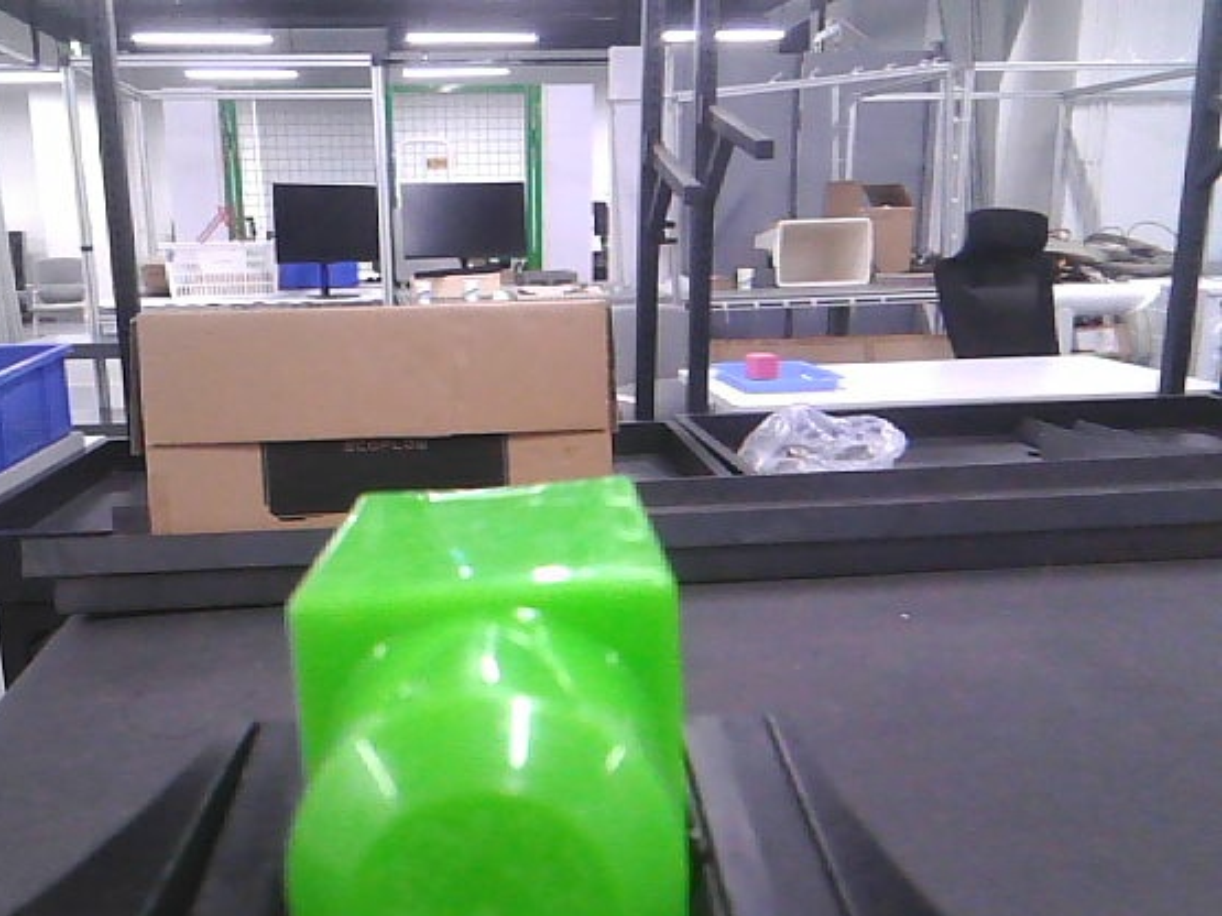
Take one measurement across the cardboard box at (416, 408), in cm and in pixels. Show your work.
True size ≈ 44.8 cm
Endpoints: (144, 422), (612, 398)
Size in pixels = √((612 − 144)² + (422 − 398)²) = 469 px
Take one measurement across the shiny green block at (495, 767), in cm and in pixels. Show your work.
True size ≈ 3.0 cm
Endpoints: (302, 767), (685, 767)
Size in pixels = 685 − 302 = 383 px
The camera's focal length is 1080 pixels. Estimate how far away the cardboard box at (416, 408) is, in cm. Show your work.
Distance = focal length × true size ÷ size in pixels = 1080 × 44.8 ÷ 469 = 103.2 cm
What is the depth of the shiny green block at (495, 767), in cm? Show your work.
Distance = focal length × true size ÷ size in pixels = 1080 × 3.0 ÷ 383 = 8.5 cm
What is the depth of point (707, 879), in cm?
8.4
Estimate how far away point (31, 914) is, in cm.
7.9
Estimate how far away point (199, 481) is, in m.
1.043
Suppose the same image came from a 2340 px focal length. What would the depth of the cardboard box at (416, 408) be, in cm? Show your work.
Distance = focal length × true size ÷ size in pixels = 2340 × 44.8 ÷ 469 = 223.5 cm
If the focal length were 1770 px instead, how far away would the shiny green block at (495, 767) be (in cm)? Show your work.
Distance = focal length × true size ÷ size in pixels = 1770 × 3.0 ÷ 383 = 13.9 cm
